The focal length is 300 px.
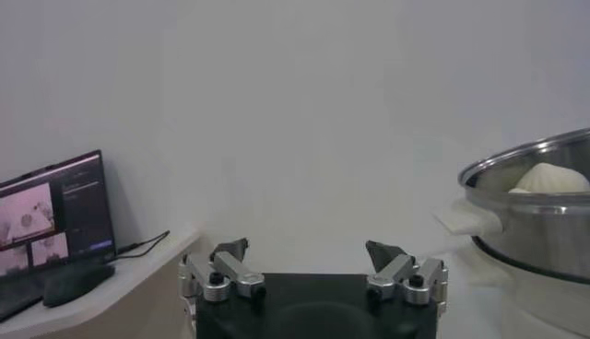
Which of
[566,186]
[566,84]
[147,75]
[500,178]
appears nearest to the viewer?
[566,186]

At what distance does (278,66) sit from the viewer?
672mm

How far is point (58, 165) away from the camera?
734 mm

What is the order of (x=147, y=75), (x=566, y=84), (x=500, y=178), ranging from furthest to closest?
(x=147, y=75) > (x=566, y=84) > (x=500, y=178)

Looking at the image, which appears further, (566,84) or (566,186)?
(566,84)

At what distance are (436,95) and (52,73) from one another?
0.918 metres

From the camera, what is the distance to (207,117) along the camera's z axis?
2.317 feet

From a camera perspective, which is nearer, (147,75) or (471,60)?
(471,60)

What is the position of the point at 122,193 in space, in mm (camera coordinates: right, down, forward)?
(-437, 58, 754)

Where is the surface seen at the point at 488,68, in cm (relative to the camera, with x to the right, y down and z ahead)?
(38.9, -20.7, 61.0)

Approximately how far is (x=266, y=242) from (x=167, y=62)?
48.4 centimetres

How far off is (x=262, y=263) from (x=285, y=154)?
266 millimetres

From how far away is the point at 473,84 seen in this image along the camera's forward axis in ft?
2.023

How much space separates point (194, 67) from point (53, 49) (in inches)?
14.81

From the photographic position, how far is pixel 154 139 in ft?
2.395

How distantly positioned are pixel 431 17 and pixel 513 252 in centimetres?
51.3

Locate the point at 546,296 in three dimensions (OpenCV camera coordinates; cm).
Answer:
(23.5, 11.8, 28.2)

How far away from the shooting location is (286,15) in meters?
0.660

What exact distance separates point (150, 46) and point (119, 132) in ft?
0.724

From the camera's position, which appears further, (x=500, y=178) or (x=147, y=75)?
(x=147, y=75)

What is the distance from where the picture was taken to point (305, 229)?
2.291 ft

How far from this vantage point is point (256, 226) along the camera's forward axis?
0.713 m

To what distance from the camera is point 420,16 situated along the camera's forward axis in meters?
0.621
